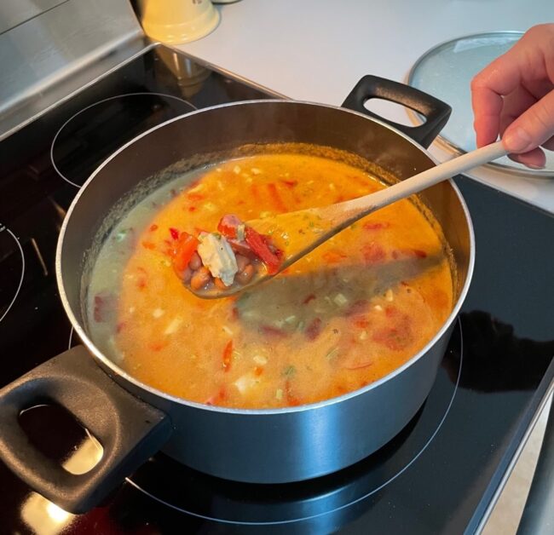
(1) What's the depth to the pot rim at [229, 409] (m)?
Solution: 0.525 m
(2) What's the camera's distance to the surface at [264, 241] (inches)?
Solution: 26.8 in
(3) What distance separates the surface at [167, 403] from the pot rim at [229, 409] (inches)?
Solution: 1.5 in
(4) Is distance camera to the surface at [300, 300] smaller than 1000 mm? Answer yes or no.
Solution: Yes
